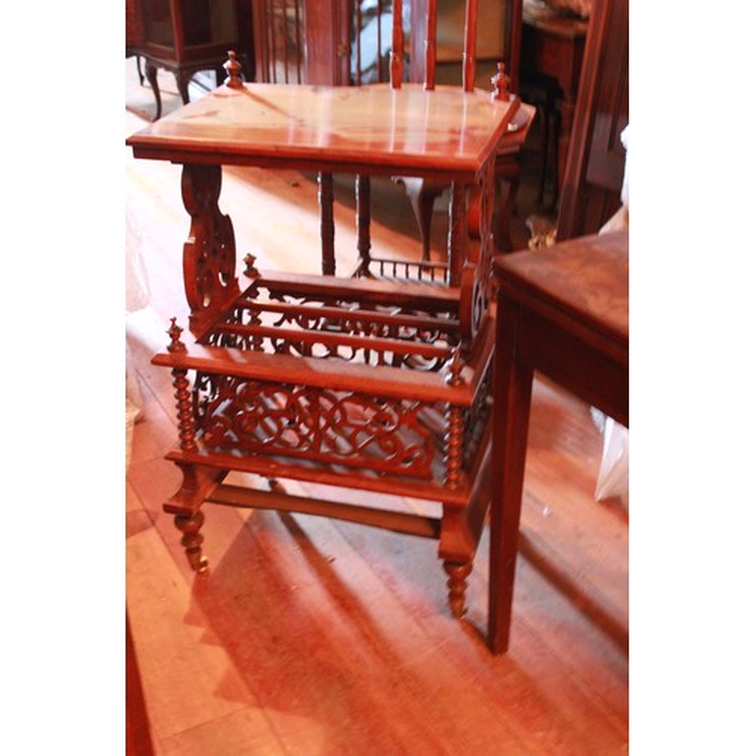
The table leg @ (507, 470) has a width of 0.04 meters.
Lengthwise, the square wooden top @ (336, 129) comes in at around 0.59 meters.
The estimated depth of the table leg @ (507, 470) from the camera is 2.02 meters.
